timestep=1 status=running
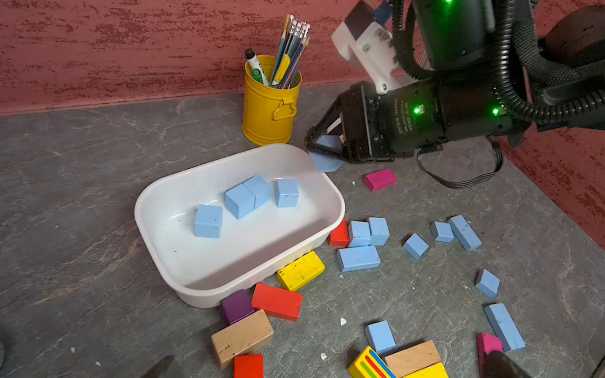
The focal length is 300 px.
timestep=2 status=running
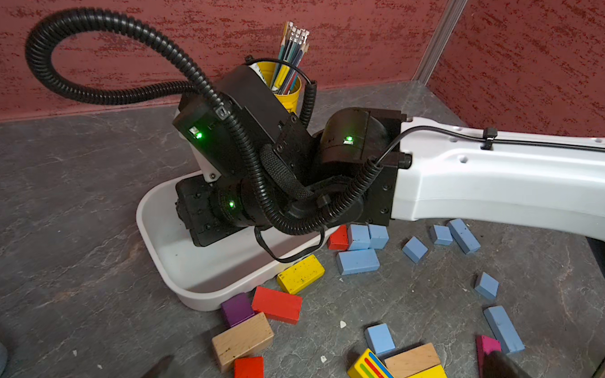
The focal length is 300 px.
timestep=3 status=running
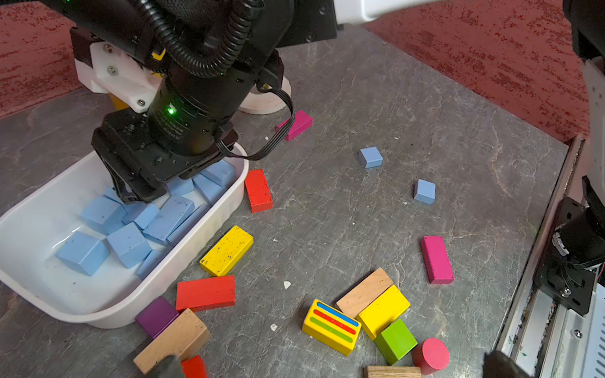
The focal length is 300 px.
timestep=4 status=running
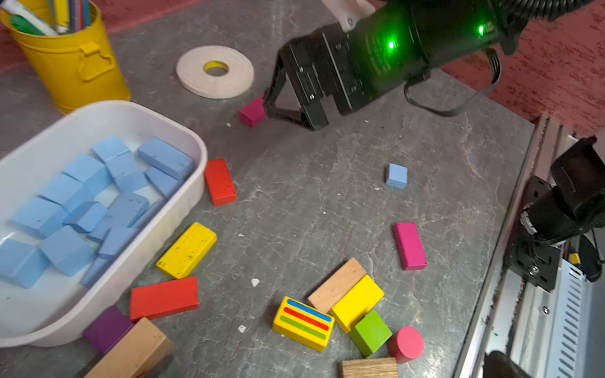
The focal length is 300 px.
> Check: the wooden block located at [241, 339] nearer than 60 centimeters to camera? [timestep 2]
yes
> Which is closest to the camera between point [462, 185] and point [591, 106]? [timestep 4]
point [462, 185]
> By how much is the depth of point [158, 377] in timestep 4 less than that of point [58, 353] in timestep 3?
23.1 centimeters
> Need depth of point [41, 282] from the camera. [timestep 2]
36.6 centimeters
